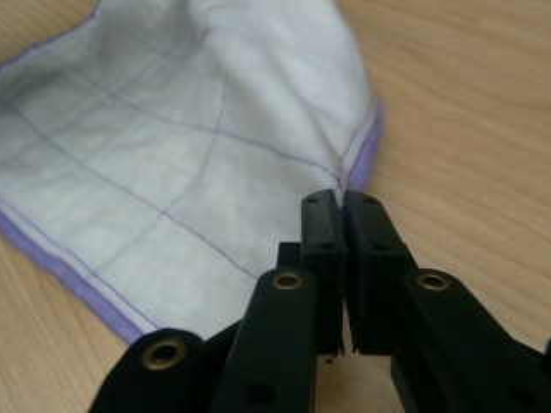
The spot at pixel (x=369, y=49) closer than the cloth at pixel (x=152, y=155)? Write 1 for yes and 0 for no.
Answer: 0
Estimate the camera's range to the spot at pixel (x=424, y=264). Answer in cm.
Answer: Somewhere near 14.4 centimetres.
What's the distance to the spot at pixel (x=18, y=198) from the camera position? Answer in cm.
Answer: The depth is 18.8 centimetres.
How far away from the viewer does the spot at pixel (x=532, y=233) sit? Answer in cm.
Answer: About 14.6 centimetres from the camera.
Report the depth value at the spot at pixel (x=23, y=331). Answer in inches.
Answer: It's 5.8 inches away.
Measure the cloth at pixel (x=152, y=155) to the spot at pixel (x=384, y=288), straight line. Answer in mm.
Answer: approx 155 millimetres
